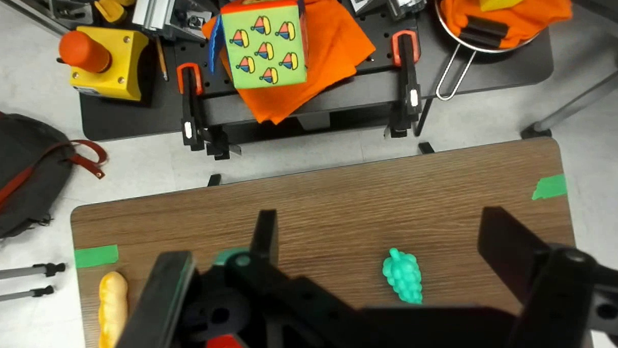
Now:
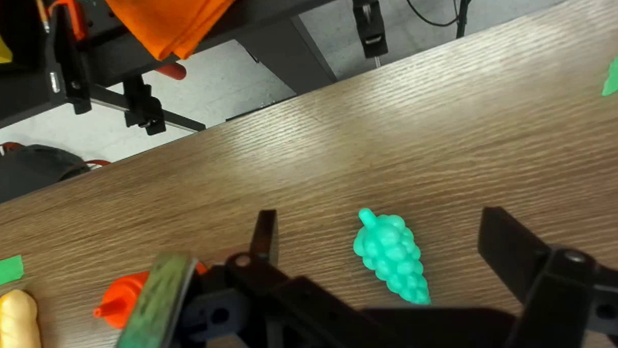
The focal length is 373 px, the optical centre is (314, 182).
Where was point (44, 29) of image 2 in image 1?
[163, 77]
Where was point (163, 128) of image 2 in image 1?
[227, 157]
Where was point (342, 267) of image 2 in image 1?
[368, 281]
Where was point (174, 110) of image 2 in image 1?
hidden
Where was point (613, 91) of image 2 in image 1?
[537, 198]
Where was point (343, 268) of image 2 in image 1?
[369, 281]
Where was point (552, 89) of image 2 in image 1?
[506, 189]
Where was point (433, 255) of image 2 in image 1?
[427, 279]
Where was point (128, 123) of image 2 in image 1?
[208, 152]
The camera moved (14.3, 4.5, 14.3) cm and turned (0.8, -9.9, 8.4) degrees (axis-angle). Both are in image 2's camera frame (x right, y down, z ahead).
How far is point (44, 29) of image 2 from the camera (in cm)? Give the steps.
Match in image 1: (163, 77)
Lens distortion: small
Without the rotation = (163, 77) rotated by (-0.8, 9.9, -8.4) degrees = (222, 105)
Shift in x = 222 - 44 = 178 px
Pixels from centre = 222 - 314 = -92 px
Depth = (focal length · move right - pixels from centre · move ahead) / shift = (373 · 14.3 - (-92) · 14.3) / 178 = (5333.9 - (-1315.6)) / 178 = 6649.5 / 178 = 37.4 cm
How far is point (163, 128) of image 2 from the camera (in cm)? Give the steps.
Match in image 1: (227, 157)
Lens distortion: small
Without the rotation = (227, 157) rotated by (-0.8, 9.9, -8.4) degrees = (291, 171)
Shift in x = 291 - 163 = 128 px
Pixels from centre = 291 - 314 = -23 px
Depth = (focal length · move right - pixels from centre · move ahead) / shift = (373 · 14.3 - (-23) · 14.3) / 128 = (5333.9 - (-328.9)) / 128 = 5662.8 / 128 = 44.2 cm
